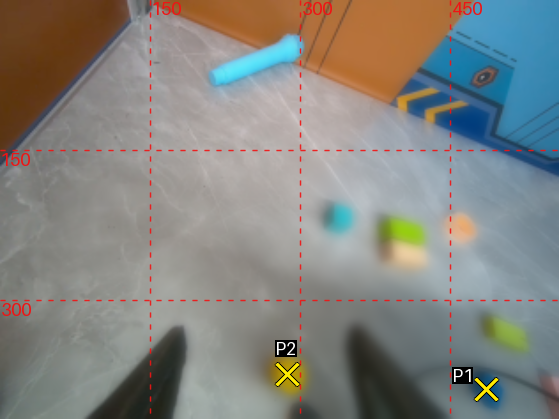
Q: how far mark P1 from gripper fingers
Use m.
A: Looks like 0.404 m.
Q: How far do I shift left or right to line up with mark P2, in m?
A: Around 0.023 m to the right.
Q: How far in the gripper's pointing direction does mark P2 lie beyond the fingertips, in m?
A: Roughly 0.083 m ahead of the tips.
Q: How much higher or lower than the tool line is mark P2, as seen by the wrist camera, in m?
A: I'd say 0.169 m down.
